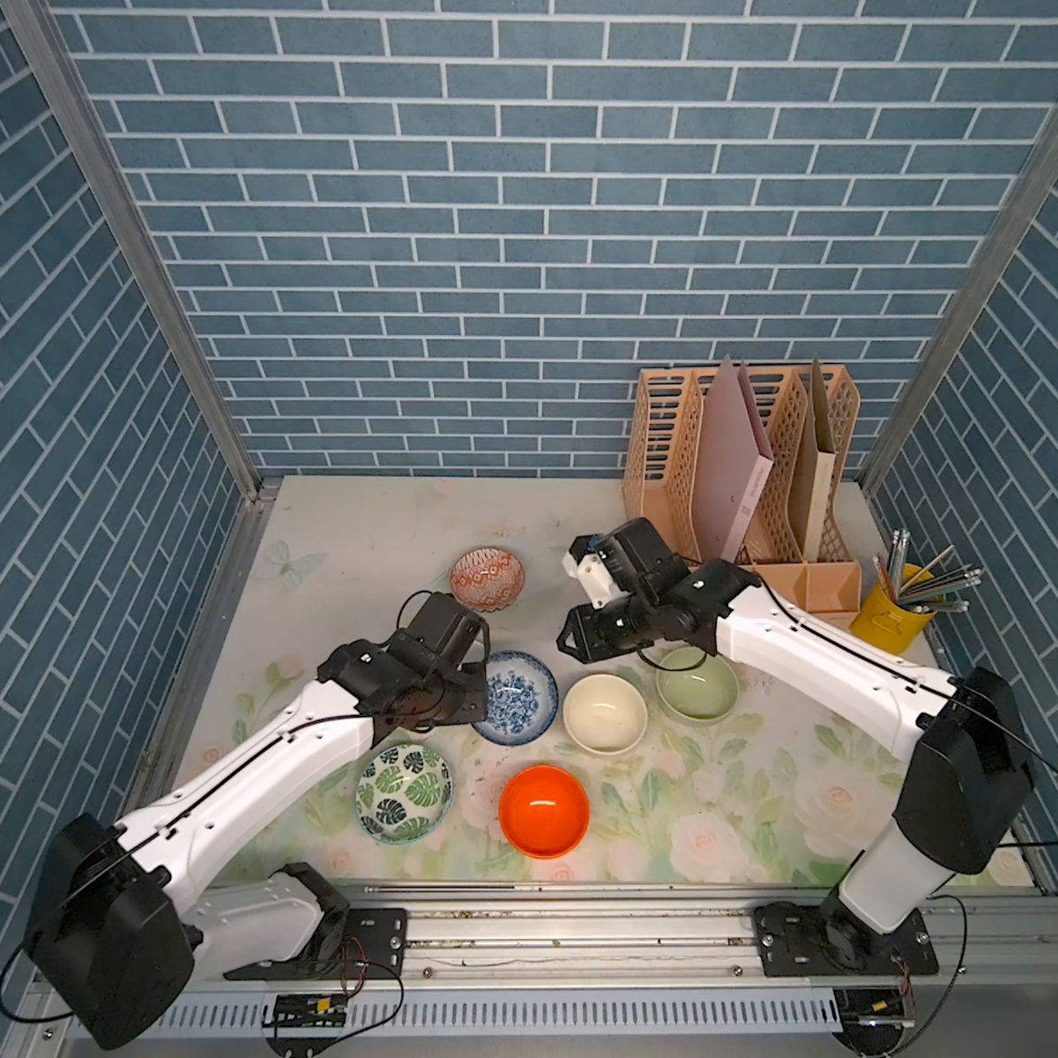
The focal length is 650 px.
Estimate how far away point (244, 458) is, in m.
1.207
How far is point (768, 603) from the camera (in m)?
0.574
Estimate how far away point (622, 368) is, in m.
1.067
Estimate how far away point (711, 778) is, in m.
0.886
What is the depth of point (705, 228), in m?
0.901
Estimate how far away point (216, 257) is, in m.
0.926
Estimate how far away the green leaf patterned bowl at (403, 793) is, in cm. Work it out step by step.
Edge pixels: (353, 793), (453, 793)
Physical size ~ 12.7 cm
Size in pixels = 453 - 353 = 100 px
Depth = focal length * physical size / size in pixels = 650 * 12.7 / 100 = 82.5 cm
